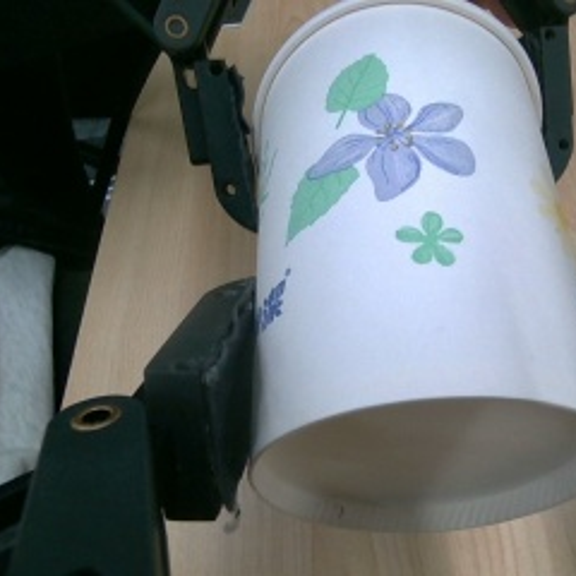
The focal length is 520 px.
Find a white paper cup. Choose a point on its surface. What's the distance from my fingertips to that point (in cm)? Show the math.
Where the fingertips would meet: at (409, 318), depth ≈ 11.2 cm
White paper cup: at (438, 426), depth ≈ 7.0 cm
Forward = object depth - fingertip depth = 7.0 - 11.2 = -4.2 cm
Right of the fingertips ≈ 0.0 cm
Down from the fingertips ≈ 1.2 cm
Straight-line distance = √(forward² + right² + down²) = √((-4.2)² + 0.0² + 1.2²) = 4.4 cm
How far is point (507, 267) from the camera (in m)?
0.074
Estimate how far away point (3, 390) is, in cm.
25.5
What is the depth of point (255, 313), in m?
0.086
